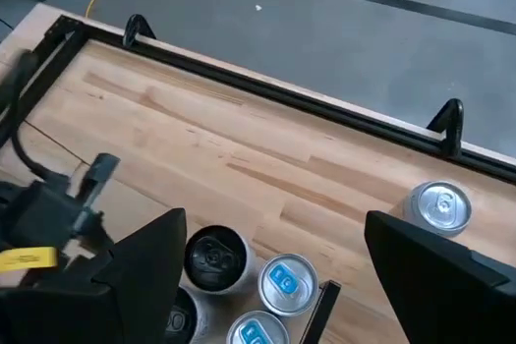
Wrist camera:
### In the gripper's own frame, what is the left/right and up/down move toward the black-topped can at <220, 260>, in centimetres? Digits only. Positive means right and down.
(-3.8, 11.1)

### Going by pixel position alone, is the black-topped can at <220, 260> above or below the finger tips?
below

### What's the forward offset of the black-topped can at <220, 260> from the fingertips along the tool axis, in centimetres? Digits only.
12.6

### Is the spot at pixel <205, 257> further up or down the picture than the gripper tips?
down

